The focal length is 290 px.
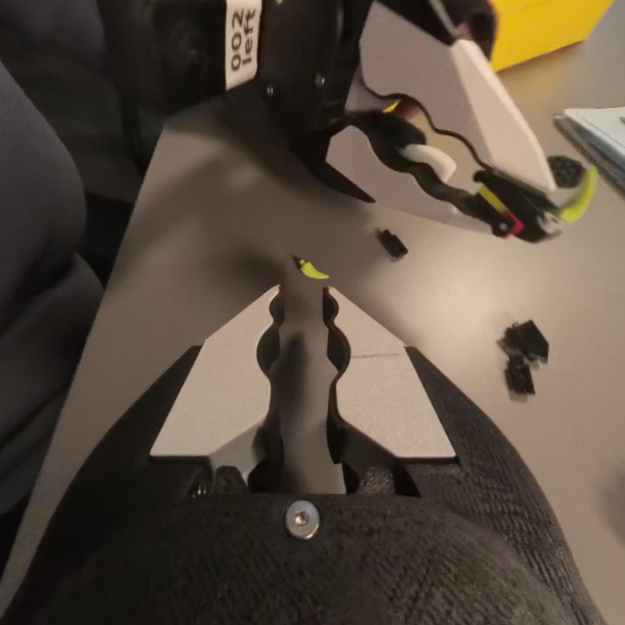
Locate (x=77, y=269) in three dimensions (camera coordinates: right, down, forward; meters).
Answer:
(-0.214, -0.039, 0.261)

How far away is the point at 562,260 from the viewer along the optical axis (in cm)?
19.6

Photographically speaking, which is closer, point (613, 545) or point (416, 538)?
point (416, 538)

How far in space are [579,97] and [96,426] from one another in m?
0.461

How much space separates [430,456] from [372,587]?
0.094 feet

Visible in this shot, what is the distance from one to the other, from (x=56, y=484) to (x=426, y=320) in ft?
0.684

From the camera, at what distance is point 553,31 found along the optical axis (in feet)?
0.964

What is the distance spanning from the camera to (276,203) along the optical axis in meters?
0.220

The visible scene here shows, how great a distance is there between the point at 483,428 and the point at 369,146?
5.39 inches

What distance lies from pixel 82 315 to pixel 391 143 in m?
0.276

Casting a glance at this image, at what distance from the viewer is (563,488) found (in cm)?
13.8

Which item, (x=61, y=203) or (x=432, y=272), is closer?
(x=432, y=272)

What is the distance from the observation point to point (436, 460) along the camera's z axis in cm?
6.4

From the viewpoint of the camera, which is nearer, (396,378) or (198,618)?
(198,618)

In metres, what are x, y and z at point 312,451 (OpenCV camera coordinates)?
(0.000, 0.069, 0.144)

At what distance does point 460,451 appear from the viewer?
0.065 m

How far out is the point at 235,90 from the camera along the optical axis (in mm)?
288

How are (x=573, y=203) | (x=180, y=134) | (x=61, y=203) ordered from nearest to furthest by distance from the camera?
1. (x=573, y=203)
2. (x=61, y=203)
3. (x=180, y=134)

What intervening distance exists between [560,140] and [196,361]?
0.334m

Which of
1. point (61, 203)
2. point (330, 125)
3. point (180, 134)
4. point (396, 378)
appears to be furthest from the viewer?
point (180, 134)

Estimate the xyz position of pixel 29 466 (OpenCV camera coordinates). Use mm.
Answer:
(-206, 112, 207)

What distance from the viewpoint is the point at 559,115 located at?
10.52 inches

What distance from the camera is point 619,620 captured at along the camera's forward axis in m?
0.117
